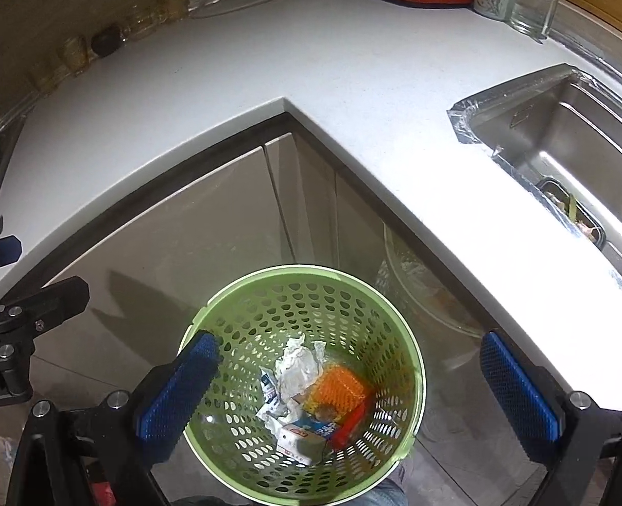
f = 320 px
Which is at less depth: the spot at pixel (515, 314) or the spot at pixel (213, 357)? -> the spot at pixel (213, 357)
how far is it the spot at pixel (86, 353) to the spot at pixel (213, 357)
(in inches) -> 16.8 in
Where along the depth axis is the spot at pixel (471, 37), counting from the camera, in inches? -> 14.0 in
